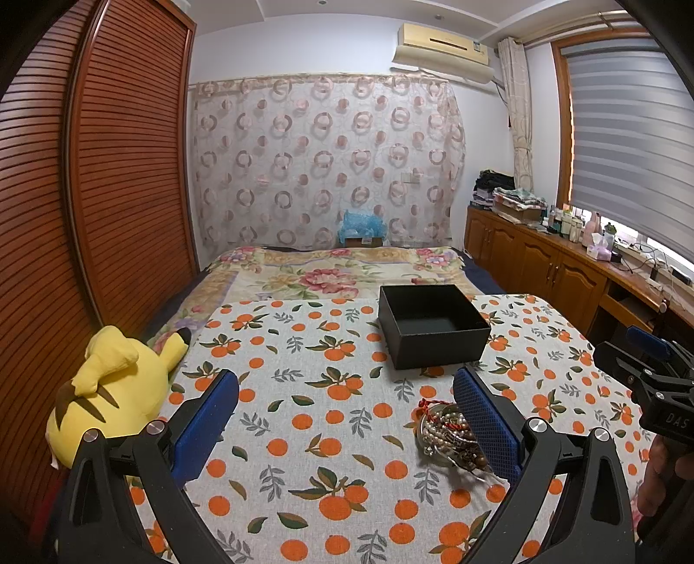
Between pixel (503,365) and pixel (544,242), how much farther out is the latter?

about 0.98 m

Between pixel (158,439) and pixel (152,241), how much farther out is the latter?

about 0.79 m

Pixel (152,241) is how far from pixel (158,439)?

about 1.10 m

Depth of pixel (548,146) from the viewer?

about 1.42 m

